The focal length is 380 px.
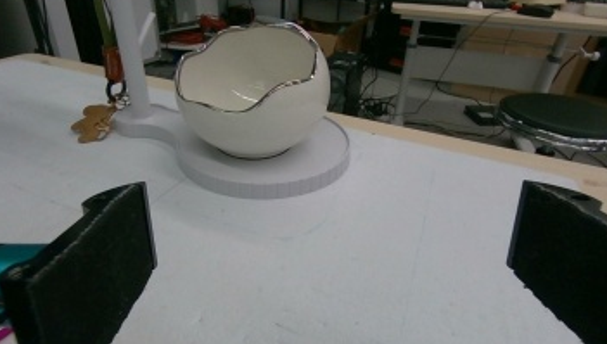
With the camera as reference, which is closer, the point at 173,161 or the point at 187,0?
the point at 173,161

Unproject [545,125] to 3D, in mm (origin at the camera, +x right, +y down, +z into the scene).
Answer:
(587, -113, 932)

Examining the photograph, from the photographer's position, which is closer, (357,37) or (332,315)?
(332,315)

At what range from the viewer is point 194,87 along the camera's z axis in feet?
1.101

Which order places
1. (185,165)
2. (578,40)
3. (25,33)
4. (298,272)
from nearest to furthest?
(298,272), (185,165), (25,33), (578,40)

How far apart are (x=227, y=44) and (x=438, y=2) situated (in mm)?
1334

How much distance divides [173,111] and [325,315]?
29.3 centimetres

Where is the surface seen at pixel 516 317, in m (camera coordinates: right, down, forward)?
(0.124, 0.085, 0.220)

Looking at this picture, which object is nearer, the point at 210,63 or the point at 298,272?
the point at 298,272

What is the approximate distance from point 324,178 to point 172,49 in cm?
255.2

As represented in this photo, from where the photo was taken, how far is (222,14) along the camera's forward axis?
10.524 feet

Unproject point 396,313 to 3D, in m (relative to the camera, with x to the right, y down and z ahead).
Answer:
(0.054, 0.082, 0.218)

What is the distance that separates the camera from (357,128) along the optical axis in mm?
455

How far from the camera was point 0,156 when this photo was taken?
340 millimetres

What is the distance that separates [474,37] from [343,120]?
197.9 centimetres

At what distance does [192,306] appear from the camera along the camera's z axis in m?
0.213

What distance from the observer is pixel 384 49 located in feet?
9.073

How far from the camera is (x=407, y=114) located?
2.119 meters

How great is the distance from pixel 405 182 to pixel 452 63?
1670mm

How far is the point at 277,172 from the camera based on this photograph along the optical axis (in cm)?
31.6

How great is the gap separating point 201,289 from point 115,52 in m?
0.275

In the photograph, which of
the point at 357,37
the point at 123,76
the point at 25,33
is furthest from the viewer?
the point at 357,37

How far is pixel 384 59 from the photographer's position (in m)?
2.805
